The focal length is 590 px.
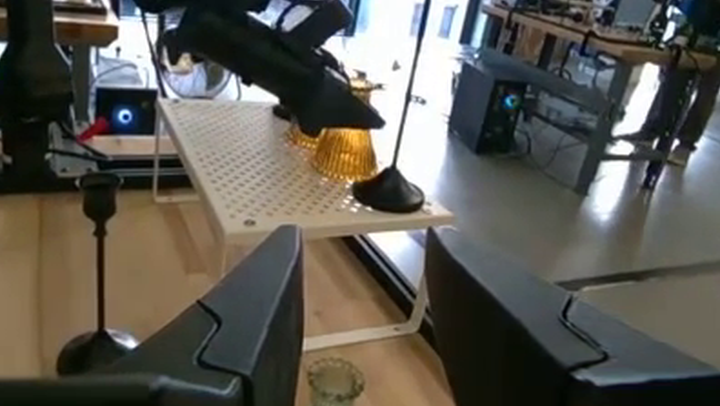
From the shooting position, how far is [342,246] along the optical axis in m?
0.742

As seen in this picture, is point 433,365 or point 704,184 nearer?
point 433,365

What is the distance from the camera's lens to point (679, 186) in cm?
380.8

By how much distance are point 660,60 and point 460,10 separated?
1.917m

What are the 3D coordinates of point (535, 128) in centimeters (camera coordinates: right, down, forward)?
(111.2, -48.1, 382.9)

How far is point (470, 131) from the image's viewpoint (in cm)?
381.3

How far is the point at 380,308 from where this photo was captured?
64.2cm

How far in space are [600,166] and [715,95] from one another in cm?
117.9

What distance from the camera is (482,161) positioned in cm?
365.5

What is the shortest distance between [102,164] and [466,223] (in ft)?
7.374

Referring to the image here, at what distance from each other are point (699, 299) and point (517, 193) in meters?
1.005

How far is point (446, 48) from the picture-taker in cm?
478.4

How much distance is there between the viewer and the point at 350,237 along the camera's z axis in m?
0.747

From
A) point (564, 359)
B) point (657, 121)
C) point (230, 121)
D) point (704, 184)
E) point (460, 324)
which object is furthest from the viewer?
point (704, 184)

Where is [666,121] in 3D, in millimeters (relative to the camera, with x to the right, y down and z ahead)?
(1823, -494, 3616)

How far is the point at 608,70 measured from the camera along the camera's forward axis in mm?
3465

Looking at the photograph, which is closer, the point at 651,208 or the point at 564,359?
the point at 564,359

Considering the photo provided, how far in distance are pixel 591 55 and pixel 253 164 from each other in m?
3.290

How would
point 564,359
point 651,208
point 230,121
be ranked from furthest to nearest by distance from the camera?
point 651,208 → point 230,121 → point 564,359

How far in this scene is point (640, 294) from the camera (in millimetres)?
2538

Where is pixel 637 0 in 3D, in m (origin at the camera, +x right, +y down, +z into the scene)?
(1.661, -1.215, 3.568)

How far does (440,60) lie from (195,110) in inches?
164.02
